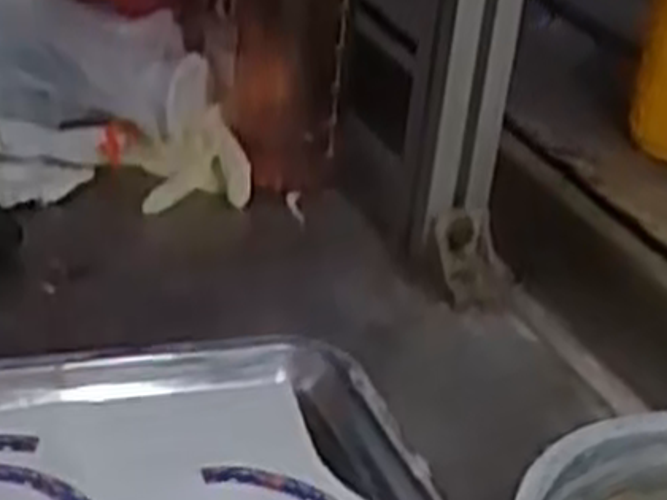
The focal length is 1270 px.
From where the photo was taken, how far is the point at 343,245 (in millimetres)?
781

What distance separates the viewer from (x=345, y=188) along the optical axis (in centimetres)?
83.5

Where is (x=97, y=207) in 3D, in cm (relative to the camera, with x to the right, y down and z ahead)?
(-14.1, -2.5, 76.8)

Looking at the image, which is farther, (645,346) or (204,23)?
(204,23)

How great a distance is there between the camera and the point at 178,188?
31.57 inches

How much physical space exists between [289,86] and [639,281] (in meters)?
0.31

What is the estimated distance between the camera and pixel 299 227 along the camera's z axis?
0.81 m

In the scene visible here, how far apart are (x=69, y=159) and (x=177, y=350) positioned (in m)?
0.23

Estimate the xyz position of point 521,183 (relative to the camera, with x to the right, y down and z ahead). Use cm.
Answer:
(11.3, -4.0, 77.1)

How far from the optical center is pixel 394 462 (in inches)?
22.63

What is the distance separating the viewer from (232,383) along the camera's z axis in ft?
1.98

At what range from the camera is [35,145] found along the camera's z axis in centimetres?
77.9

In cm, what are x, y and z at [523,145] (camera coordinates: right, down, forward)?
(11.4, -6.2, 76.9)

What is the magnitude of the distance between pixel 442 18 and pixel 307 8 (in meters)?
0.16

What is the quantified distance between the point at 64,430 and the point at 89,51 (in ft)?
0.96

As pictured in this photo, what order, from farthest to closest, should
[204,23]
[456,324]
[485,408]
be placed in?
[204,23]
[456,324]
[485,408]

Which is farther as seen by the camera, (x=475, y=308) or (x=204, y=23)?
(x=204, y=23)

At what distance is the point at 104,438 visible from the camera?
574 millimetres

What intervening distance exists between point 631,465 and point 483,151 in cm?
27.7

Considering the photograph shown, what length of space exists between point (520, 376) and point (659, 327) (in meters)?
0.08

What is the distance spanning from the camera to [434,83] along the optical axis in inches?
29.92

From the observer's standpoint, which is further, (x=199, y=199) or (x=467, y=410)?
(x=199, y=199)

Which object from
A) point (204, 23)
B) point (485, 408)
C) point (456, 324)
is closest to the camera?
point (485, 408)
